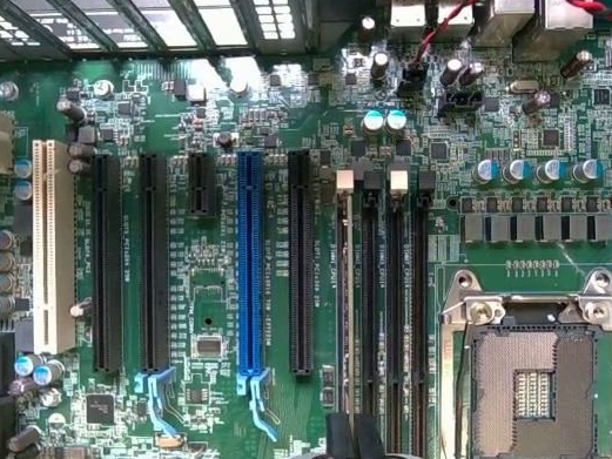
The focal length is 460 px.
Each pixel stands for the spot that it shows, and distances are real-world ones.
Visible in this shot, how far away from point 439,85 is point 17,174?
0.181 m

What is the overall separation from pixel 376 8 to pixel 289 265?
0.362ft

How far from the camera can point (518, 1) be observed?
6.55 inches

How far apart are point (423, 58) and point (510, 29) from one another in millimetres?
34

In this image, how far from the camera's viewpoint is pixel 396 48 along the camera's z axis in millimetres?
196

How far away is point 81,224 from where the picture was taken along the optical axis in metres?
0.199

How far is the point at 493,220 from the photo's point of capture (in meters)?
0.185

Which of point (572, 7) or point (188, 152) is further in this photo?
point (188, 152)

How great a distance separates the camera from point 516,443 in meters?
0.183

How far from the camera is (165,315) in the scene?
193mm

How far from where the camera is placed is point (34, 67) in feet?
0.669

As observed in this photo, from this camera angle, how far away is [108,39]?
7.47 inches

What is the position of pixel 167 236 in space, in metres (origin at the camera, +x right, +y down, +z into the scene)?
(-0.059, 0.003, 0.197)

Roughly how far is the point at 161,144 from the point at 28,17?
0.063 meters

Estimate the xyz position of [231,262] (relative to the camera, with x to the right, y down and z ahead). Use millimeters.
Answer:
(-31, 14, 196)

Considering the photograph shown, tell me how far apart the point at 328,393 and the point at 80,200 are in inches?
5.26

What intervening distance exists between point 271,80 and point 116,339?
0.127 m

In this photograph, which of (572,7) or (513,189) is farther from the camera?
(513,189)

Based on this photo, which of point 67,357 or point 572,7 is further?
point 67,357

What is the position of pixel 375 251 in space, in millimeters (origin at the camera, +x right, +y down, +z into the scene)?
(29, 9, 191)

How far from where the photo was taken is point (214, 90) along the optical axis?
20.0 centimetres
